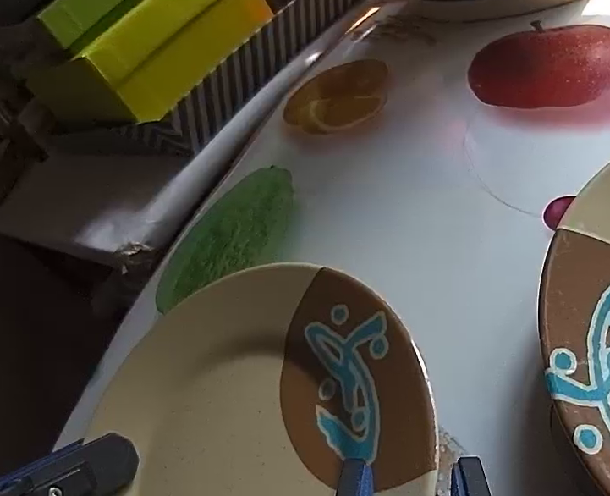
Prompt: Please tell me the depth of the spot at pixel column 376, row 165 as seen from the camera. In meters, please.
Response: Around 0.227 m.

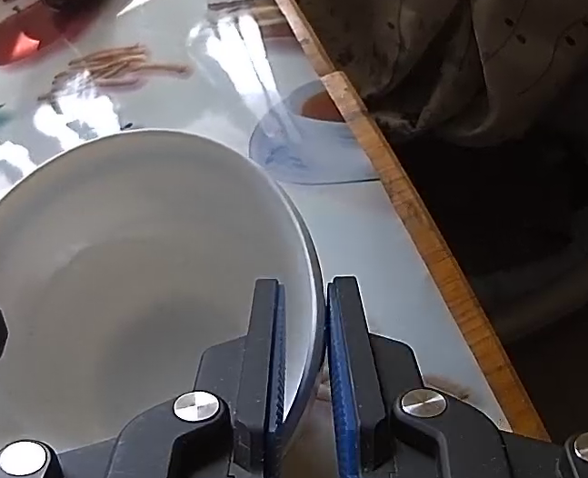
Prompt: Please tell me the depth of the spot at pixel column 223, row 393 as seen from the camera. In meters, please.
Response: Around 0.089 m.

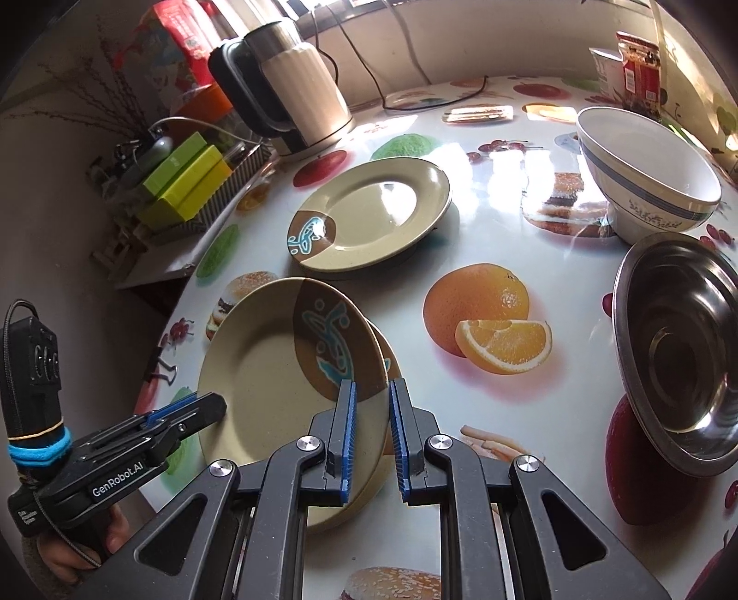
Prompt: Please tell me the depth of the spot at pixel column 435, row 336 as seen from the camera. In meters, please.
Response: Around 0.160 m.

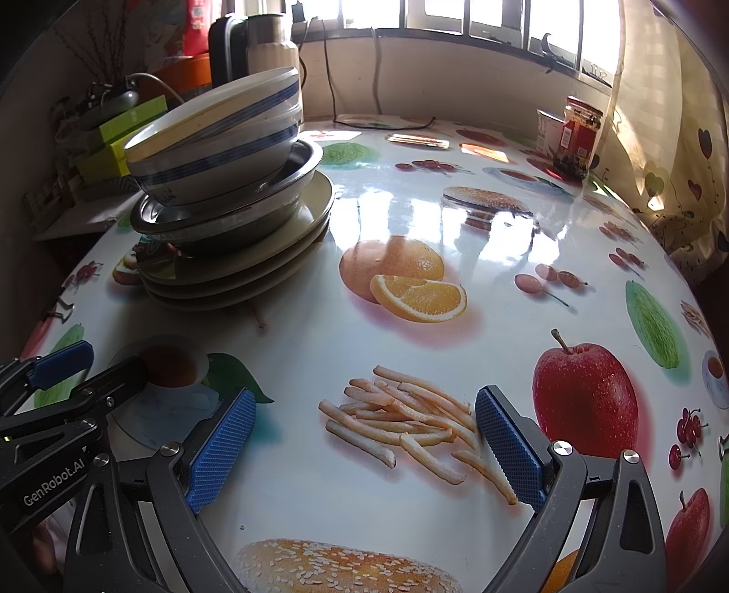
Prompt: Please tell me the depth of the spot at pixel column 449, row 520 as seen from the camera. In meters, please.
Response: Around 0.082 m.

